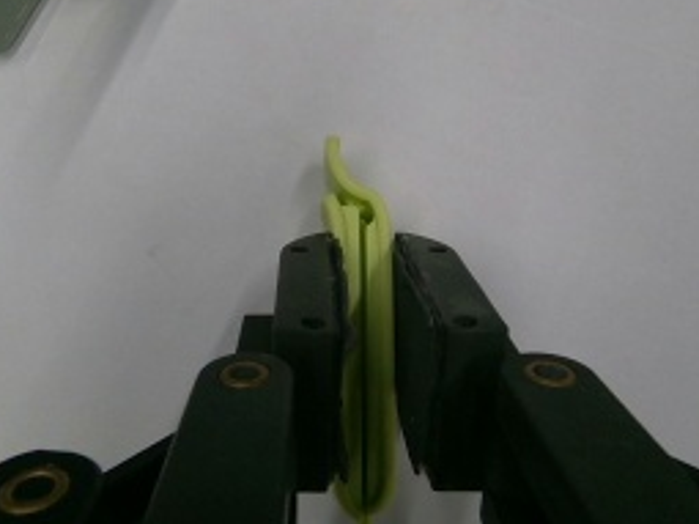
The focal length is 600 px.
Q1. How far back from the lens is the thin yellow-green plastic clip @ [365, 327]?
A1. 0.091 m

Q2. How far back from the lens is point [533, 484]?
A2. 0.063 m

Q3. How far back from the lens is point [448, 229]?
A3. 0.115 m

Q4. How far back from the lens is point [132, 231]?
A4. 0.112 m

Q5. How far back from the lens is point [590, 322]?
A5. 0.112 m

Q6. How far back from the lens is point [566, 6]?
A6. 0.130 m

